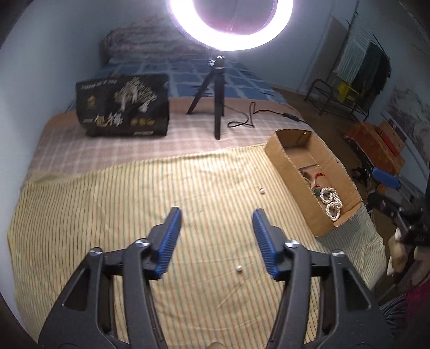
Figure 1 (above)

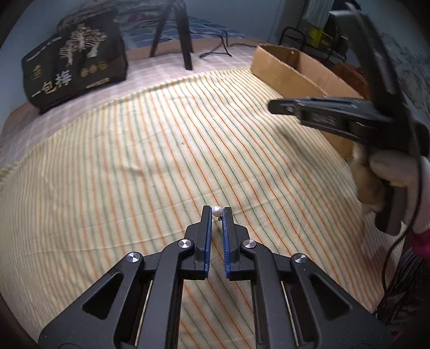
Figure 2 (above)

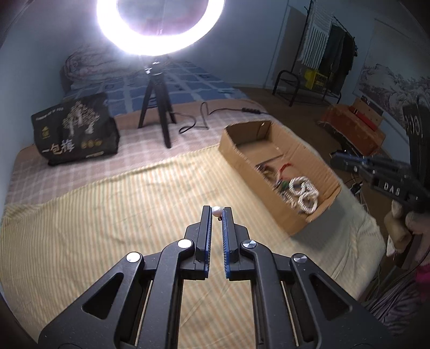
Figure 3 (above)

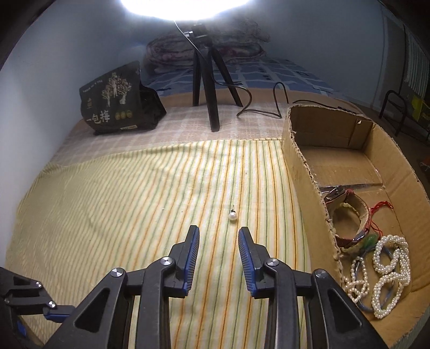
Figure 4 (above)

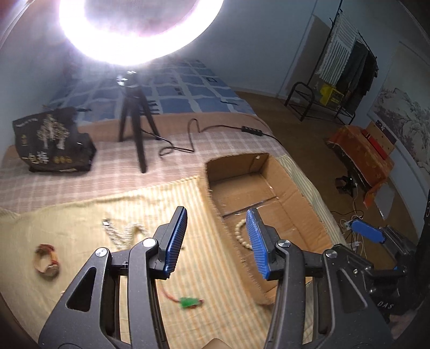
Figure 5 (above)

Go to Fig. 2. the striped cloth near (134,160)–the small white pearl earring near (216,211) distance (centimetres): 10.0
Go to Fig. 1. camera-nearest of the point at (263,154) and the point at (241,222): point at (241,222)
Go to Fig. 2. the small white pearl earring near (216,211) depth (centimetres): 12.6
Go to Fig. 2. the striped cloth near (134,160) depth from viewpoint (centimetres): 15.9
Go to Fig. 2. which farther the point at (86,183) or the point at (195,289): point at (86,183)
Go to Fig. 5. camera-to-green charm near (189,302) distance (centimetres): 18.3
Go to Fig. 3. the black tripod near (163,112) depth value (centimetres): 35.7
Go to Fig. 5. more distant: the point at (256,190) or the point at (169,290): point at (256,190)
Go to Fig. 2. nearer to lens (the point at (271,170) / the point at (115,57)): point at (271,170)
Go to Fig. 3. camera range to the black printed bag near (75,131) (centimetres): 26.4
